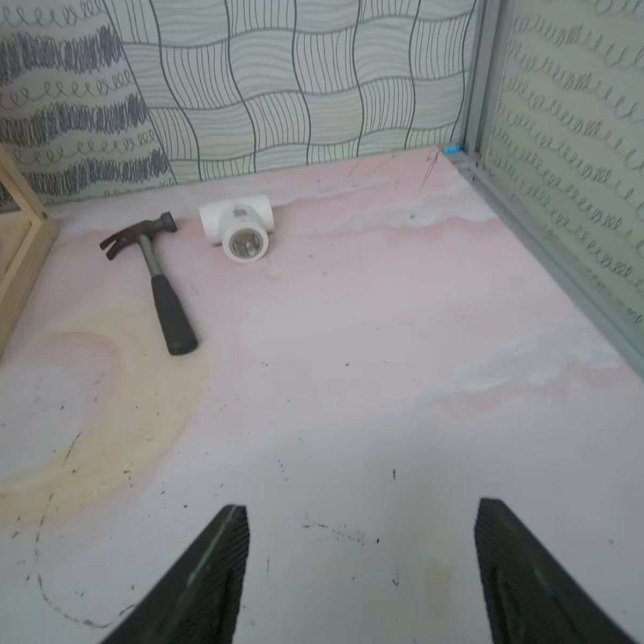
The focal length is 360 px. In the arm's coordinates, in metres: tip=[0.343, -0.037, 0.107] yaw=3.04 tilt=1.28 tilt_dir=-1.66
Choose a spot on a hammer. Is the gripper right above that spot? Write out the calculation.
Hammer: pixel (178, 334)
Going straight down, the gripper lands at: (368, 603)
Gap right in the image ≈ -0.130 m
Gap up in the image ≈ 0.141 m
Image right, in the arm's axes = (cos(yaw), sin(yaw)) = (cos(3.04), sin(3.04)) = (-0.995, 0.101)
Image up, in the arm's axes = (-sin(yaw), cos(yaw)) = (-0.101, -0.995)
Move = gap right × image right + gap up × image up = -0.130 × (-0.995, 0.101) + 0.141 × (-0.101, -0.995) = (0.115, -0.153) m
Target = tip + move = (0.343, -0.037) + (0.115, -0.153) = (0.458, -0.190) m
Length of the move = √(0.115² + (-0.153)²) = 0.191 m
Lined up (within 0.02 m)? 0.191 ≥ 0.02, so no
